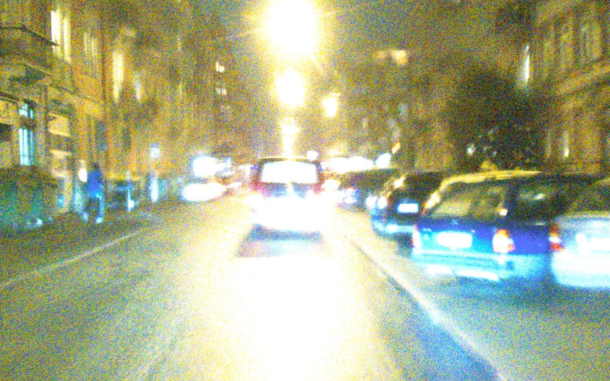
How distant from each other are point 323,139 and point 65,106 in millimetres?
40479

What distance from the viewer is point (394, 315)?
7.70 metres

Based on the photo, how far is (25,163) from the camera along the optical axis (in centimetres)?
2096

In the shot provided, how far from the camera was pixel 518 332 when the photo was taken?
670 cm

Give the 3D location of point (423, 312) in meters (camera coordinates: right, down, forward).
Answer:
(1.38, 1.34, 8.03)

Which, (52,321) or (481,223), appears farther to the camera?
(481,223)

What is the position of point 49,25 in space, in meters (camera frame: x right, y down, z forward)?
(-8.58, -5.27, 22.93)

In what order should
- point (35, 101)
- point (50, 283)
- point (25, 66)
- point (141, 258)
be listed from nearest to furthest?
point (50, 283)
point (141, 258)
point (25, 66)
point (35, 101)

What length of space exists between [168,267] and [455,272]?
4.81m

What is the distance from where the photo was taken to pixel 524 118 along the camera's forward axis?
3218 centimetres

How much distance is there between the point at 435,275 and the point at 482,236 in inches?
32.8

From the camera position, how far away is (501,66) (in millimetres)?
32287

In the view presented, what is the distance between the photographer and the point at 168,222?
71.6 ft

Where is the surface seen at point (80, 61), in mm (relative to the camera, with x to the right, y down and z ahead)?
(-8739, -4800, 26644)

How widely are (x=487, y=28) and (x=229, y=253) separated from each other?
31.4 m

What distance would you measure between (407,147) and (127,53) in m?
24.8

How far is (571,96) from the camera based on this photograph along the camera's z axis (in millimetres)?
28744

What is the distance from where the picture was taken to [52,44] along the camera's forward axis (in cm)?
2148

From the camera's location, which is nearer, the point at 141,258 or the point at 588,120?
the point at 141,258

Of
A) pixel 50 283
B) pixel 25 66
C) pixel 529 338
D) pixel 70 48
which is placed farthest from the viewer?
pixel 70 48

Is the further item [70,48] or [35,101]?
[70,48]

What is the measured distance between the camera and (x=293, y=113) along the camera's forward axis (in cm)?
6486

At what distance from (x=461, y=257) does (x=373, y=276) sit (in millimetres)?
2269
